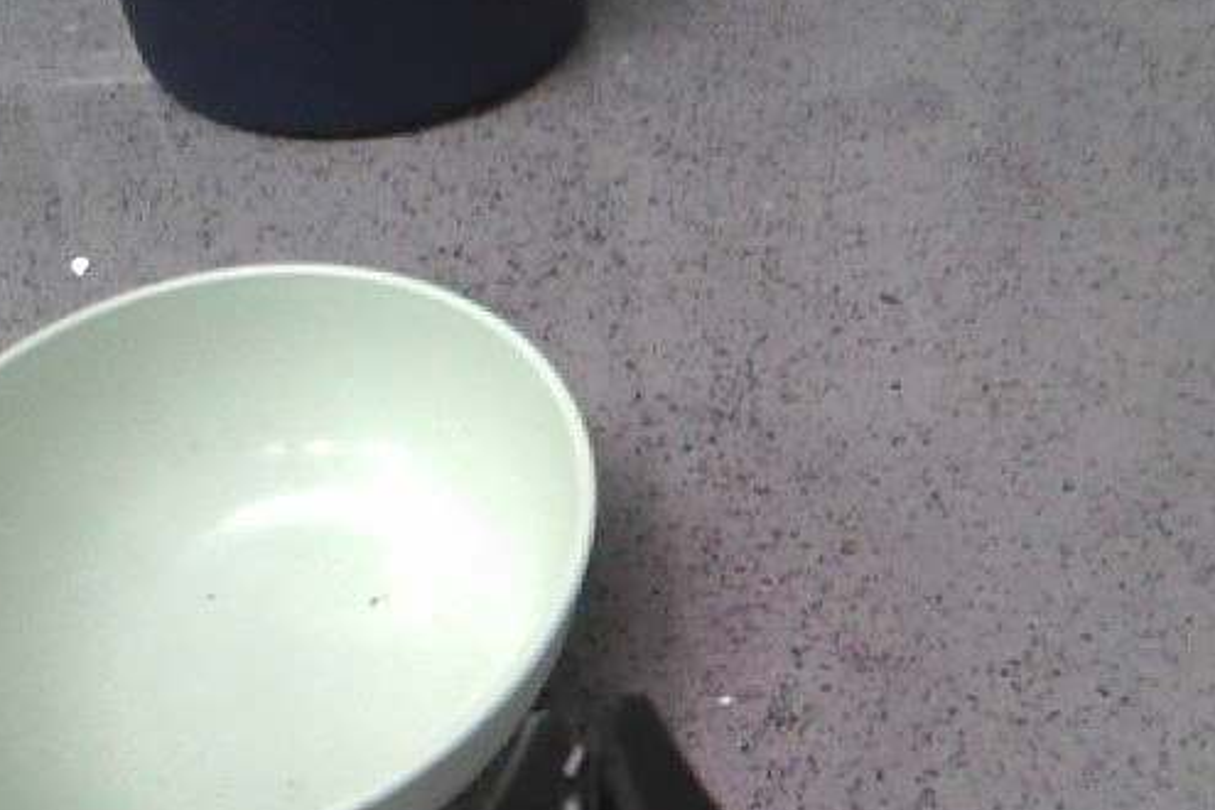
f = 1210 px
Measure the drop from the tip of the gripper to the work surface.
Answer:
Around 112 mm
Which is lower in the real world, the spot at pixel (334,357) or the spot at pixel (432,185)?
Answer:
The spot at pixel (432,185)
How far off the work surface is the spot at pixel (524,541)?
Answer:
Around 21 mm
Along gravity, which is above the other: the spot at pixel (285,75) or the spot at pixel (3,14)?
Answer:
The spot at pixel (285,75)
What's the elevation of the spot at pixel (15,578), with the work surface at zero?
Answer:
Around 21 mm
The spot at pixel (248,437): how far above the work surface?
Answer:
Around 17 mm
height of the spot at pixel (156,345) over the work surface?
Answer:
Around 43 mm
